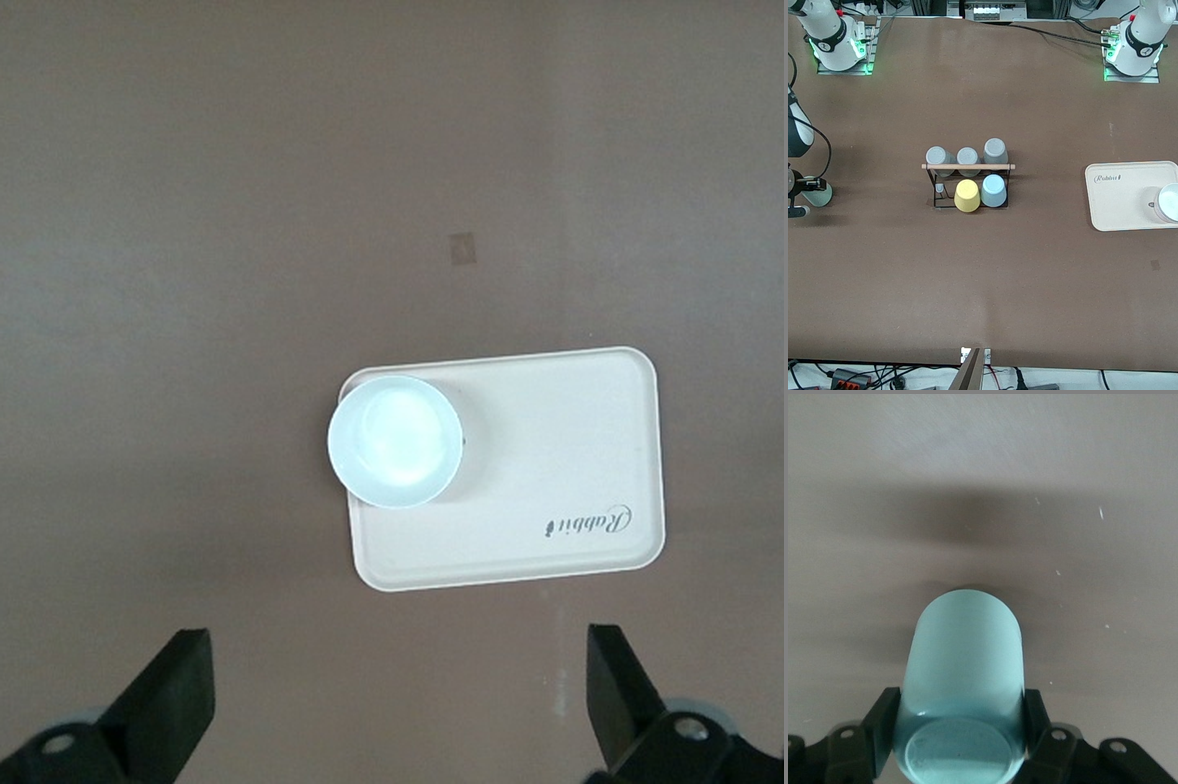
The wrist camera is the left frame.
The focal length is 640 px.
Camera view: the white bowl at <394, 438> left or right of the gripper? Answer: left
The white bowl at <394, 438>: still ahead of the fingertips after they advance 20 centimetres in the direction they face? Yes or no? Answer: yes
